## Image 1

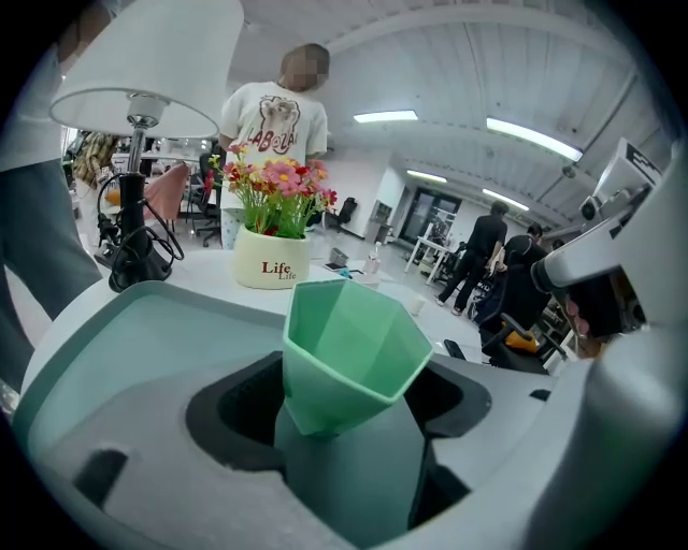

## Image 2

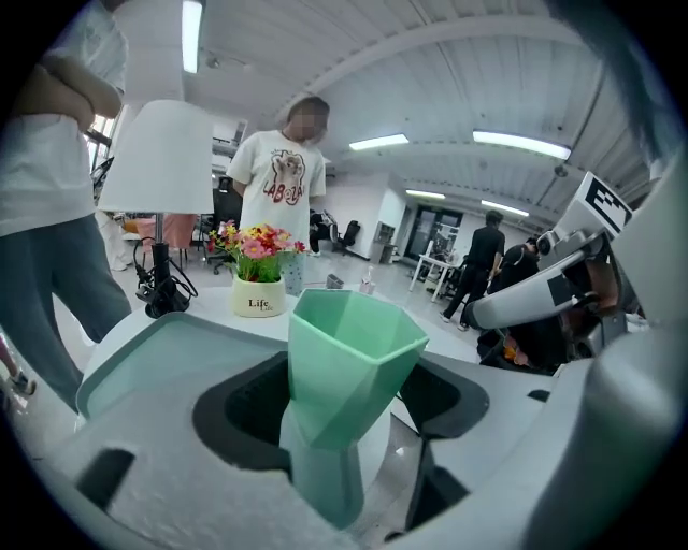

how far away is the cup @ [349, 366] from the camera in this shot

Approx. 0.05m

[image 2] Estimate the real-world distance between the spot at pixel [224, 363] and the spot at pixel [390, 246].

Approx. 5.04m

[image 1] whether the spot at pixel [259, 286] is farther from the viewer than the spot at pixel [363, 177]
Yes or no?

No

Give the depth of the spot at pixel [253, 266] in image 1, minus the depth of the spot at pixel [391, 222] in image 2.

-4.61m

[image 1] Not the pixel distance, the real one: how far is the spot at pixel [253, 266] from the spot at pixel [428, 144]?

Approx. 4.26m

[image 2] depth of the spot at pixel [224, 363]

Approx. 0.18m

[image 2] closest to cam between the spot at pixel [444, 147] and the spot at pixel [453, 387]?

The spot at pixel [453, 387]

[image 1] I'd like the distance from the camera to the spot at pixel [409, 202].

Approx. 5.04m

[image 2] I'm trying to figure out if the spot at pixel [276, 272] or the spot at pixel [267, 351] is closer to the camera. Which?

The spot at pixel [267, 351]

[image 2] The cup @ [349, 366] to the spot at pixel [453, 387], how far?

Approx. 0.04m

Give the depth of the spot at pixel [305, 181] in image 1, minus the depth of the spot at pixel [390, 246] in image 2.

-4.68m

